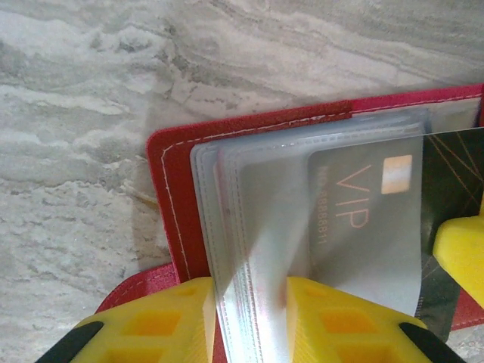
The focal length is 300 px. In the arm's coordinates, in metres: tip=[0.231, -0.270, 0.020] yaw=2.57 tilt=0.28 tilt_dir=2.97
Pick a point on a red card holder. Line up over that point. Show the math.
Red card holder: at (170, 205)
Spot straight below the gripper: (249, 293)
Offset right in the picture ≈ -0.022 m
Offset up in the picture ≈ 0.030 m
Picture right, in the arm's axes = (cos(yaw), sin(yaw)) = (cos(2.57), sin(2.57)) = (-0.841, 0.541)
Picture up, in the arm's axes = (-sin(yaw), cos(yaw)) = (-0.541, -0.841)
Move = offset right * picture right + offset up * picture up = -0.022 * (-0.841, 0.541) + 0.030 * (-0.541, -0.841) = (0.002, -0.037) m
Target = tip + move = (0.231, -0.270) + (0.002, -0.037) = (0.233, -0.307) m
Distance to move = sqrt(0.002^2 + (-0.037)^2) = 0.037 m
Lined up already (within 0.02 m)? 0.037 >= 0.02, so no
